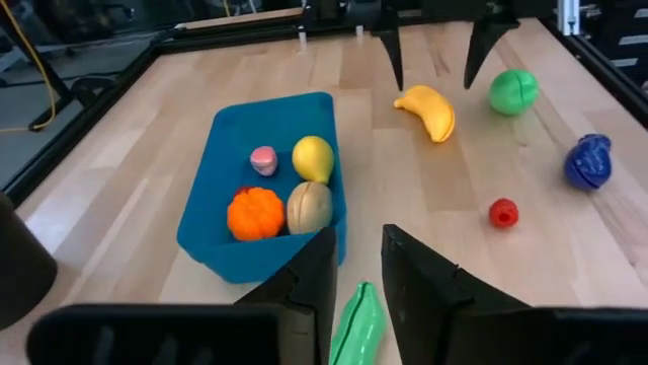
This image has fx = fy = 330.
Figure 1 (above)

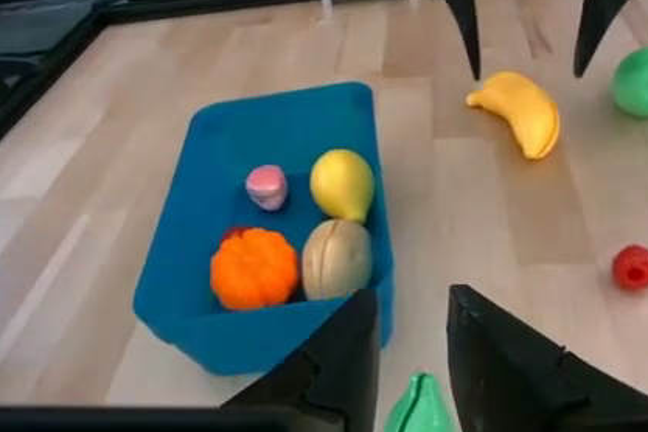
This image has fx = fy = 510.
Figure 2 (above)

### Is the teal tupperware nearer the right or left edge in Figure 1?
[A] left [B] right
[A]

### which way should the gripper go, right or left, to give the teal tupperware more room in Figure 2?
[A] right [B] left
[A]

